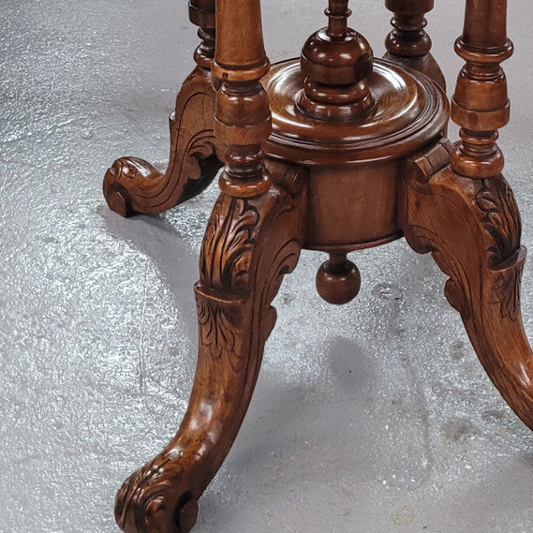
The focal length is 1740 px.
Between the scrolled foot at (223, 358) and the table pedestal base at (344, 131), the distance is 0.7 ft.
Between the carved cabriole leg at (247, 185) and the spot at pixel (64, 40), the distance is 3.1 ft.
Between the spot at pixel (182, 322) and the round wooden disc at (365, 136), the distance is 1.0 ft.
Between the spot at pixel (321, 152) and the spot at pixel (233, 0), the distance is 0.6 ft.
